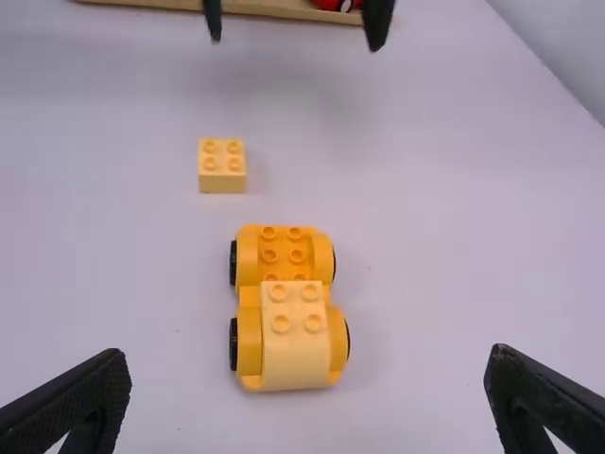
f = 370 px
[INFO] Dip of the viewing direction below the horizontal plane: 53 deg
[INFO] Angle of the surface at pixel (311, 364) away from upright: 40 deg
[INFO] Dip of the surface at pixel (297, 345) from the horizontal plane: 23 deg
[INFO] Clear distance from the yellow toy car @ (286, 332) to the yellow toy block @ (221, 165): 4.4 centimeters
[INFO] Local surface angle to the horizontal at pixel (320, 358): 45 deg
